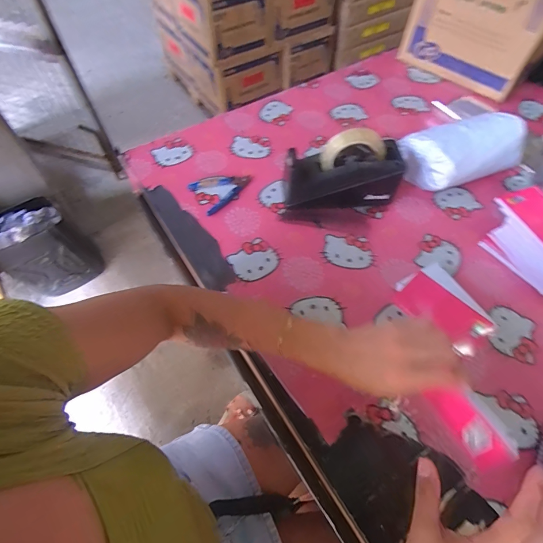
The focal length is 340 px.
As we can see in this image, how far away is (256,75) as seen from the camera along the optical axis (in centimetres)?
201.9

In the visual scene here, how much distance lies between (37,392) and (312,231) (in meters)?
0.469

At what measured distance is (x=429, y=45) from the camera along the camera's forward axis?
2.782 feet

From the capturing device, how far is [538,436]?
44.6 cm

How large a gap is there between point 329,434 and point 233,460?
219mm

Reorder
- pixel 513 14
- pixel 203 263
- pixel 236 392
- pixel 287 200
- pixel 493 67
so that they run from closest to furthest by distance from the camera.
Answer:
pixel 203 263, pixel 287 200, pixel 513 14, pixel 493 67, pixel 236 392

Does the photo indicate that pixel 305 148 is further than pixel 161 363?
No

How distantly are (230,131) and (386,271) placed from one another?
46.3cm

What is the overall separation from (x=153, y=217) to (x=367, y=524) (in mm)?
561

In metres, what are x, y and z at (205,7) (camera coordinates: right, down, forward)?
(-0.318, -1.272, 1.651)

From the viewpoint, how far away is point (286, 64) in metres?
2.079

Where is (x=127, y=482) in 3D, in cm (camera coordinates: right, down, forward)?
(-10.9, 15.9, 25.8)

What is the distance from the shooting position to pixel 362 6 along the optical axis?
2.080 meters

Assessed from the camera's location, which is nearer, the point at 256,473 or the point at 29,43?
the point at 256,473

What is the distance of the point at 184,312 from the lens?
1.322 feet

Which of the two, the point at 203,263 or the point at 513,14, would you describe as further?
the point at 513,14

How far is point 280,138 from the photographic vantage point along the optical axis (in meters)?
0.749

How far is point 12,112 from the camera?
79.64 inches

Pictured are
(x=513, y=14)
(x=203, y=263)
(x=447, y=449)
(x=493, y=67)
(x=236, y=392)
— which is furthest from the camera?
(x=236, y=392)

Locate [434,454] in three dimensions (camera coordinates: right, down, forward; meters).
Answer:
(0.206, 0.231, 0.432)

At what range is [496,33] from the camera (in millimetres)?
747

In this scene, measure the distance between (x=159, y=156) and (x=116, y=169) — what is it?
4.689ft

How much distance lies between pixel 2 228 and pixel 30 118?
1.158 metres
